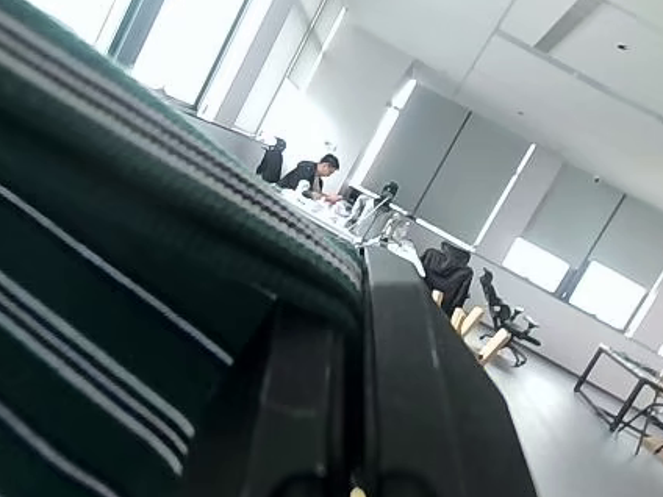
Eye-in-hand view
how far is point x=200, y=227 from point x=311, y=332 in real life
0.9 inches
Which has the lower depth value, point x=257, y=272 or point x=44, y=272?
point x=257, y=272
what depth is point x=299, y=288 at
2.9 inches
